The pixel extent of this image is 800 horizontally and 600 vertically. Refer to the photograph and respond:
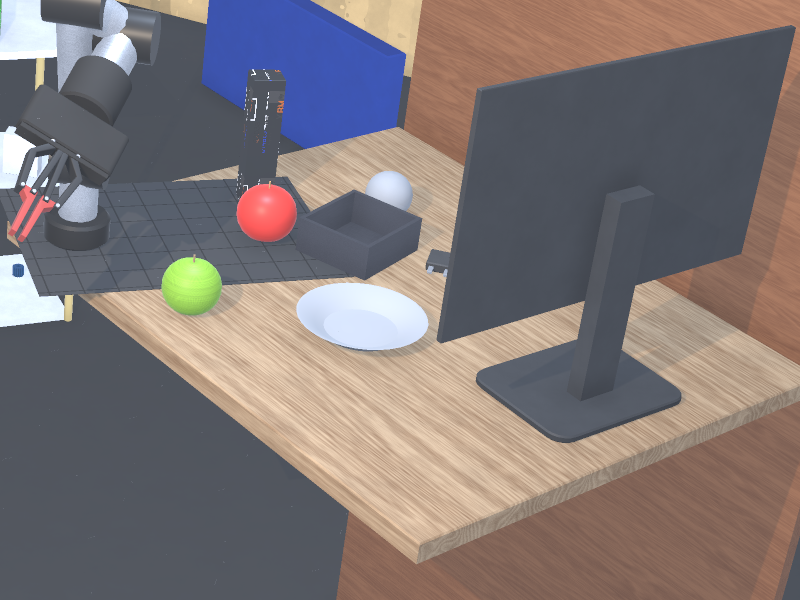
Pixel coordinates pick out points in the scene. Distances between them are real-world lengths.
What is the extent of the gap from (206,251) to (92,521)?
3.865ft

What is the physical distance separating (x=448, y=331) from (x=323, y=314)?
1.069ft

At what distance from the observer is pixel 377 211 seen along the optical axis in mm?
2724

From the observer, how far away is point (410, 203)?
109.14 inches

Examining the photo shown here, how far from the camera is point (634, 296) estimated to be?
105.56 inches

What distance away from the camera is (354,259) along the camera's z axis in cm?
261.6

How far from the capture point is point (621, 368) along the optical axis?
8.161 ft

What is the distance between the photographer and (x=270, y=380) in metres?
2.373

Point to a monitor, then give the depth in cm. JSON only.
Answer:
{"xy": [604, 212], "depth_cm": 230.0}

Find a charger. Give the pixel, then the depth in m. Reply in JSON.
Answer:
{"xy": [438, 262], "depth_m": 2.665}

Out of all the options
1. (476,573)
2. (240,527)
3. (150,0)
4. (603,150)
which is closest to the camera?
(603,150)

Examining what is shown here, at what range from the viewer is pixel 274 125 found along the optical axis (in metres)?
2.713

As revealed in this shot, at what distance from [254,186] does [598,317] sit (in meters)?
0.561

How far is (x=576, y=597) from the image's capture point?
3050 mm

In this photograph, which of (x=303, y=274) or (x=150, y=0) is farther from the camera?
(x=150, y=0)

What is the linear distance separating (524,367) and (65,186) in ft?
2.093

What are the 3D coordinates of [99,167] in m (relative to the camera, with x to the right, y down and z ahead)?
(-0.351, -0.155, 2.319)

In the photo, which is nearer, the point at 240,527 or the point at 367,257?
the point at 367,257

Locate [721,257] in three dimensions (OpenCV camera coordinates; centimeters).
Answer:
(40.5, -5.4, 250.2)
